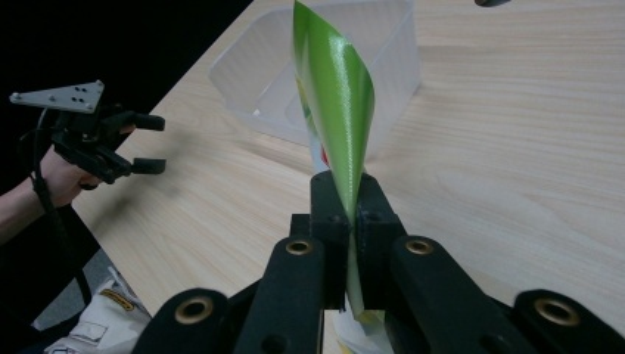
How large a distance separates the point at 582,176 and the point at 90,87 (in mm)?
504

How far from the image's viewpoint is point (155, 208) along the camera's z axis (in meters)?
0.452

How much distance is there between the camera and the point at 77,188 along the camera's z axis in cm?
45.2

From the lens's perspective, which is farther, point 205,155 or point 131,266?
point 205,155

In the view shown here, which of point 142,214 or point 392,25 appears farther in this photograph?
point 142,214

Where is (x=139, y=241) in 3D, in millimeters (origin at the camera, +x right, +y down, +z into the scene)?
(-231, 86, 426)

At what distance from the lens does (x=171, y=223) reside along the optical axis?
41.6 cm

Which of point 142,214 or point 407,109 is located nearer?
point 407,109

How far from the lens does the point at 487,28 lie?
1.169 ft

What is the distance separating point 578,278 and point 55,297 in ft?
4.511

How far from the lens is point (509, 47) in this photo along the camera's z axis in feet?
1.072

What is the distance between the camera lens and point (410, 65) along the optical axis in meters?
0.315

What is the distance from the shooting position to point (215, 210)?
1.284 ft

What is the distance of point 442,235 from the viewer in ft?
0.827

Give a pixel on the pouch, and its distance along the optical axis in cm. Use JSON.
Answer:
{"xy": [335, 103], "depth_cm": 8.9}

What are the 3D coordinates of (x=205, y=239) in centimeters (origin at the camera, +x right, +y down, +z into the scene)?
(-12.3, 7.3, 37.0)

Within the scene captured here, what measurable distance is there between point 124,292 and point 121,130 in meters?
0.225

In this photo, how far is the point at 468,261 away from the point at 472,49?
241 mm
